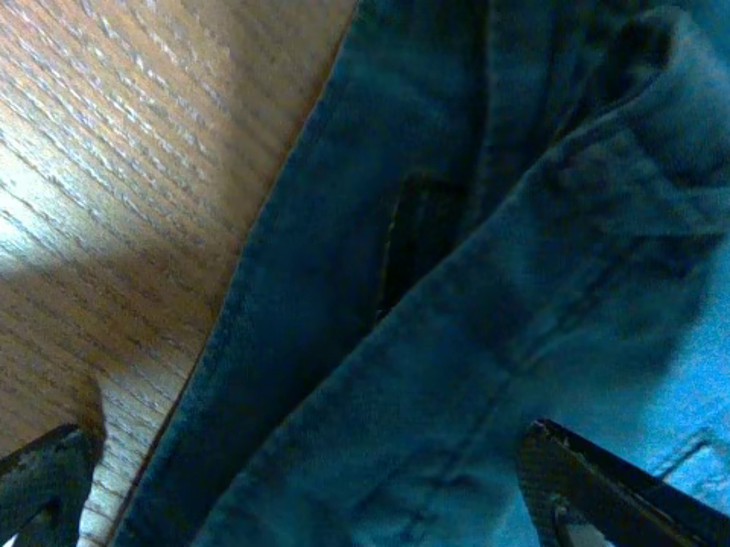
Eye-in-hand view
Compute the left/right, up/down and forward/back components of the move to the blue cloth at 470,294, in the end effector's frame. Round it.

right by 4 centimetres / up by 2 centimetres / forward by 2 centimetres

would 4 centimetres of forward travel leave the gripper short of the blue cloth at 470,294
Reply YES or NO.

NO

